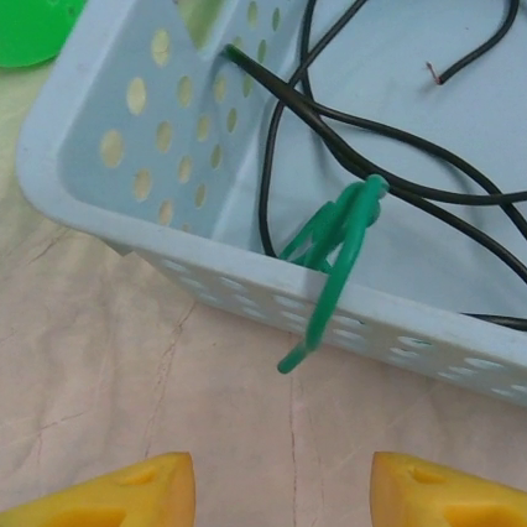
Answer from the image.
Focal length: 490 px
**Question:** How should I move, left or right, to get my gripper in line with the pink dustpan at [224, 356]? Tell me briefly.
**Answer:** I can't find the pink dustpan in this picture.

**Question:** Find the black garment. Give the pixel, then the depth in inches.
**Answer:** I can't spot any black garment.

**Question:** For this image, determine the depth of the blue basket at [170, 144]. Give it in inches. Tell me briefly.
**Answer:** 5.3 inches or so.

